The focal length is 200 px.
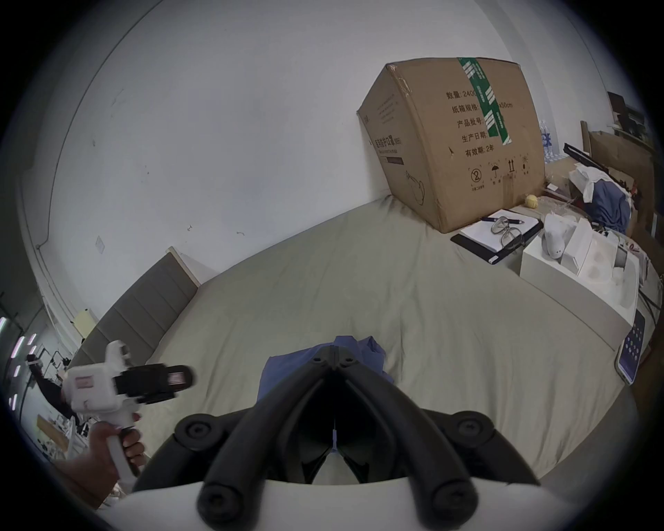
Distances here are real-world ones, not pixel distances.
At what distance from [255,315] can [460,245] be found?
63.7cm

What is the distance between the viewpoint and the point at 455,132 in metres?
0.37

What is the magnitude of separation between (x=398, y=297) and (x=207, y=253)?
1.32 meters

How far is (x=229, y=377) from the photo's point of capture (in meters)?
0.40

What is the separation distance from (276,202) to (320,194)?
0.26 meters

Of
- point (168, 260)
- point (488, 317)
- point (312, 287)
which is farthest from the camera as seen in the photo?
point (168, 260)

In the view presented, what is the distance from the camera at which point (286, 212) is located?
3.606ft

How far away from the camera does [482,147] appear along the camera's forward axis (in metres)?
0.38

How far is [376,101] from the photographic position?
1.700 feet

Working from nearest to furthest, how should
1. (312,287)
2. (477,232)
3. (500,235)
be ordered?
(500,235) < (477,232) < (312,287)

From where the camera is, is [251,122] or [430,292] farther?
[251,122]

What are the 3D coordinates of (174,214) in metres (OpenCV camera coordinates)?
(-1.096, -0.356, 1.056)

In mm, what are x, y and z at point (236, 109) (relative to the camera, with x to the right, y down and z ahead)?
(-525, -865, 772)

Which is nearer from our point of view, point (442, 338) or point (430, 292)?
point (442, 338)

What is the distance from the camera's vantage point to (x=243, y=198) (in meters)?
1.05

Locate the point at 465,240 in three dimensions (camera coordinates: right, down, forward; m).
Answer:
(0.357, -0.067, 0.444)

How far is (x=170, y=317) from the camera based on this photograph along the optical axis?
37.66 inches

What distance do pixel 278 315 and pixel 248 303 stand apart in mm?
221

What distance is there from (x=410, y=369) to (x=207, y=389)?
1.650ft

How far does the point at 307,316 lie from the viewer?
48.5 centimetres

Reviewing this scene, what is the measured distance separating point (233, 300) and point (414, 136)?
88.7 centimetres

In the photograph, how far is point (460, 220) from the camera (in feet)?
1.64
